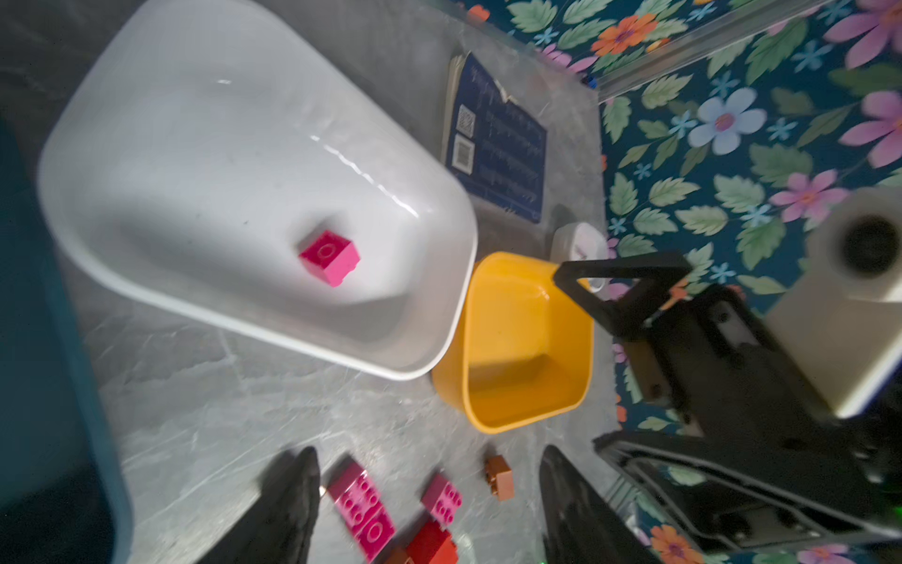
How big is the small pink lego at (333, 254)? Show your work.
Real size ≈ 3.5 cm
Endpoints: (314, 275), (347, 240)
Size in pixels = √((347 − 314)² + (275 − 240)²) = 48 px
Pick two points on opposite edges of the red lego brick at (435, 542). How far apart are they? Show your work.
Real size ≈ 4.1 cm
Endpoints: (411, 542), (453, 542)
Size in pixels = 453 − 411 = 42 px
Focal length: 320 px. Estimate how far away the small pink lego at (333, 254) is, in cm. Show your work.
Distance = focal length × real size / size in pixels = 320 × 3.5 / 48 = 23.3 cm
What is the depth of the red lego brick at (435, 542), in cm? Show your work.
Distance = focal length × real size / size in pixels = 320 × 4.1 / 42 = 31.2 cm
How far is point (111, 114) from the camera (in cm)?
17.1
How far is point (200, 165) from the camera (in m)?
0.209
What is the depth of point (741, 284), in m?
0.526
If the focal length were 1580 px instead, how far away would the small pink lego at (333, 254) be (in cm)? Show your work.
Distance = focal length × real size / size in pixels = 1580 × 3.5 / 48 = 115.2 cm
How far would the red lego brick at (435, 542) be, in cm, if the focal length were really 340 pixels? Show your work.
Distance = focal length × real size / size in pixels = 340 × 4.1 / 42 = 33.2 cm
